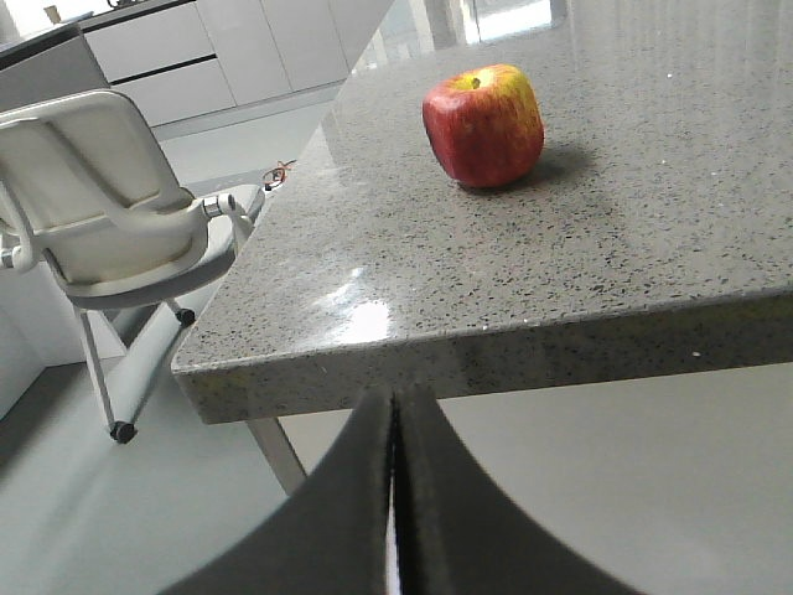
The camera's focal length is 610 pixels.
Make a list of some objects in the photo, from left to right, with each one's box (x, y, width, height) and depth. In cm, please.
1. beige chair: [0, 89, 264, 355]; 120.7 cm
2. red apple: [423, 64, 121, 123]; 34.9 cm

